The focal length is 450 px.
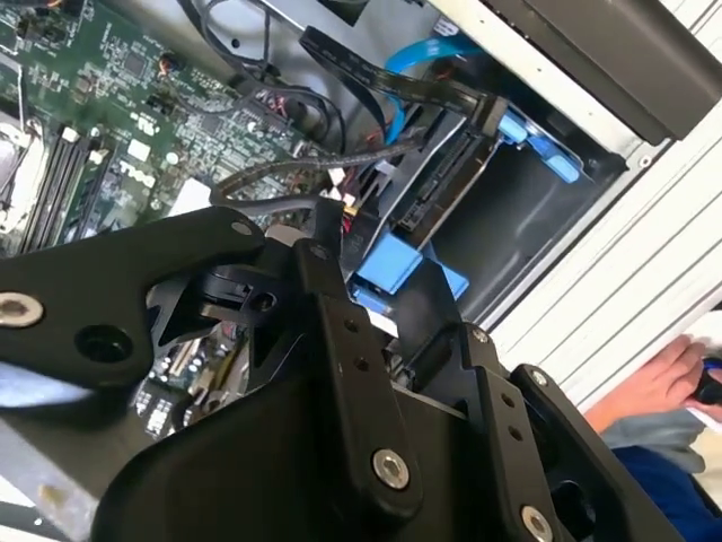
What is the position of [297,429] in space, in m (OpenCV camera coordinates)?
(-0.011, 0.027, 0.076)

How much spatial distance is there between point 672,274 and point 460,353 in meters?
0.381

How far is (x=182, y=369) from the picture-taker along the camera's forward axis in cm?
40.6

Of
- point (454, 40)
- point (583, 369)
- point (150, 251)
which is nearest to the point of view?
point (150, 251)

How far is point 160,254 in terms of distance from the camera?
88 millimetres

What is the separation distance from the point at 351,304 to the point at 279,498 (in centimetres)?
4.6

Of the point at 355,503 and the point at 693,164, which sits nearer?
the point at 355,503

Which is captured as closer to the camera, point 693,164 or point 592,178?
point 592,178

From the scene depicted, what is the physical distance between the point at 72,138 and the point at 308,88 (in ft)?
0.536

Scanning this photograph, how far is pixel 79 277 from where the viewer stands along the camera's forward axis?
2.92 inches

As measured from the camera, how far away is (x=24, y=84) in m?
0.300

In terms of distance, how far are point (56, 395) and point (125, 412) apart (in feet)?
0.034

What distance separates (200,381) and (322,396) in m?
0.365

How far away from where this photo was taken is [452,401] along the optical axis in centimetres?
10.8

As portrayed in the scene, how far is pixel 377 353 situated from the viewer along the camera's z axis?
0.295ft

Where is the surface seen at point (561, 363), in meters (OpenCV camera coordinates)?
(0.203, 0.094, 0.446)

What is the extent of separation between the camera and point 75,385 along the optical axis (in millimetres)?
61

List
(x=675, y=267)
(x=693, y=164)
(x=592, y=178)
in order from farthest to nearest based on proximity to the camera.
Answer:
(x=675, y=267), (x=693, y=164), (x=592, y=178)

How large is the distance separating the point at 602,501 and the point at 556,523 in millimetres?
23

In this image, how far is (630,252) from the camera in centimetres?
38.6

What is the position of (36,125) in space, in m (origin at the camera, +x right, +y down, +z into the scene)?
(-0.228, -0.101, 0.312)

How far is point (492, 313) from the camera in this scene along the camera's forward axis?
22.0cm

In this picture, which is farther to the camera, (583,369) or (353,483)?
(583,369)
